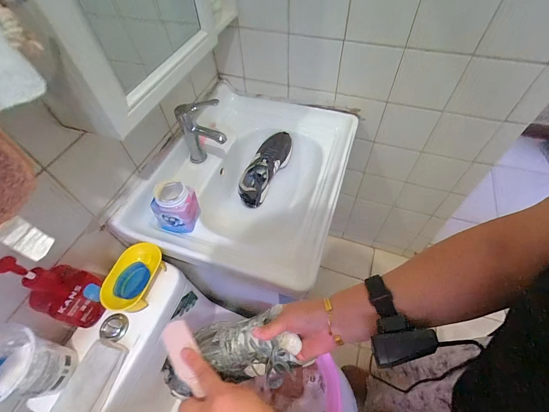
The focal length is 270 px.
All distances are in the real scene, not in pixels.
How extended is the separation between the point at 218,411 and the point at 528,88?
0.94 meters

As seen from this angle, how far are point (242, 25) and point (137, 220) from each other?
665 mm

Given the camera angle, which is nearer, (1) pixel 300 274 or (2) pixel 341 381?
(1) pixel 300 274

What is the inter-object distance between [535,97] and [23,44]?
101.9 cm

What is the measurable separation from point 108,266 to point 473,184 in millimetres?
1170

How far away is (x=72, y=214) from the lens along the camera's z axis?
56.3 cm

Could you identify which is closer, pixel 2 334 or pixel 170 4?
pixel 2 334

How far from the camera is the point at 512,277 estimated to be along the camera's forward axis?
0.29m

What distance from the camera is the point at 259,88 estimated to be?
97.3 cm

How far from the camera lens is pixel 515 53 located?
64.5cm

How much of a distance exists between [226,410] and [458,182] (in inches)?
40.33

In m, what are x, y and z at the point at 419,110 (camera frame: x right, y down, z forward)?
(0.425, -0.278, 0.800)

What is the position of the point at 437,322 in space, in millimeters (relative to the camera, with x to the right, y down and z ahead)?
(198, 141, 332)

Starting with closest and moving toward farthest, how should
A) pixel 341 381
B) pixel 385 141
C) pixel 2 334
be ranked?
pixel 2 334 < pixel 341 381 < pixel 385 141

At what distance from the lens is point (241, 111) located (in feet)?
3.31

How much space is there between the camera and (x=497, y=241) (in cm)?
30.1

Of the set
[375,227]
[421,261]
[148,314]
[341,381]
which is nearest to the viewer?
[421,261]

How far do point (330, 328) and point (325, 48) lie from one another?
2.553 ft

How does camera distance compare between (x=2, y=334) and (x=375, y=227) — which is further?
(x=375, y=227)

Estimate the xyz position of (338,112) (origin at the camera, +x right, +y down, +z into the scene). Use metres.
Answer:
(0.214, -0.310, 0.909)

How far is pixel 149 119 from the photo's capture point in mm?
732

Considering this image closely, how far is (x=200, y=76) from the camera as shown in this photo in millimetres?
1010

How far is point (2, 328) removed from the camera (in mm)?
463
